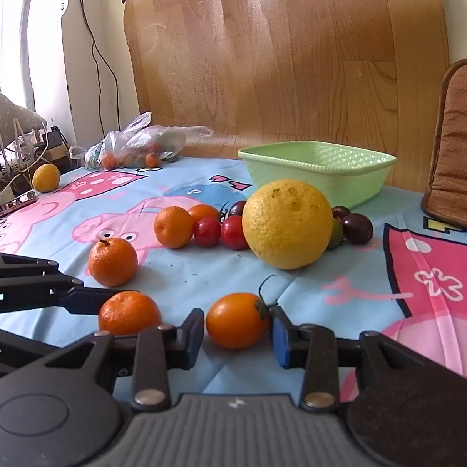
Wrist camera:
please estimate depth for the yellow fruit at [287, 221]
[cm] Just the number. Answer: 18.4
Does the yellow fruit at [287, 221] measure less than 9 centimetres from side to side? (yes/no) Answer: yes
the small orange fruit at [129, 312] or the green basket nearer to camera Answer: small orange fruit
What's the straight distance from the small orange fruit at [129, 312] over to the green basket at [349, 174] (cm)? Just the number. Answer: 22.6
